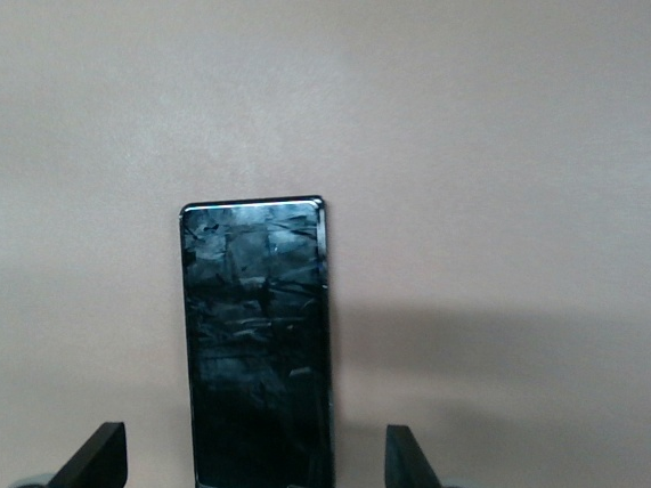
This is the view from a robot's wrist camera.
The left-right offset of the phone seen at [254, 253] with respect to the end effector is 5 millimetres to the left.
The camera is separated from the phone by 215 millimetres.
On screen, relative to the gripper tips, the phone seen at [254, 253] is higher.
